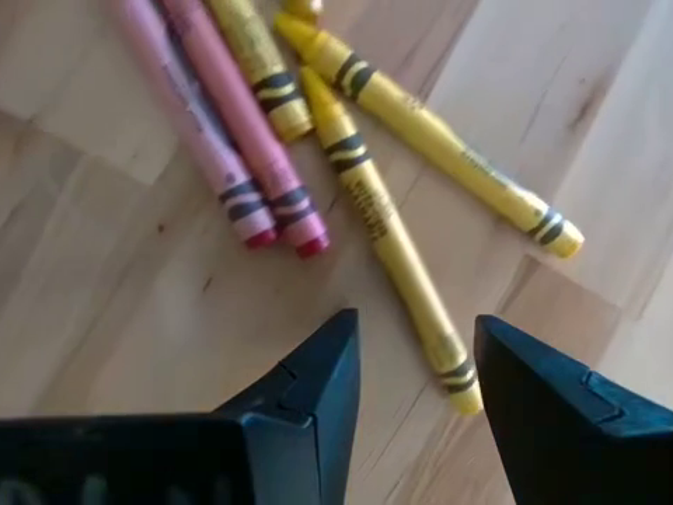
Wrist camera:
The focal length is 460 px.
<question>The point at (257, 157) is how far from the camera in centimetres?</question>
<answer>approx. 10.1 centimetres</answer>
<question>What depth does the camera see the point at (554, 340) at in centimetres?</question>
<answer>approx. 12.2 centimetres</answer>
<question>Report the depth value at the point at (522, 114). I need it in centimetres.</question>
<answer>approx. 11.5 centimetres</answer>
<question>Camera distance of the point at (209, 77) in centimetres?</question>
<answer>approx. 10.1 centimetres</answer>
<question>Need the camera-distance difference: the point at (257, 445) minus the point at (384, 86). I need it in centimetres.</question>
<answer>approx. -6.5 centimetres</answer>
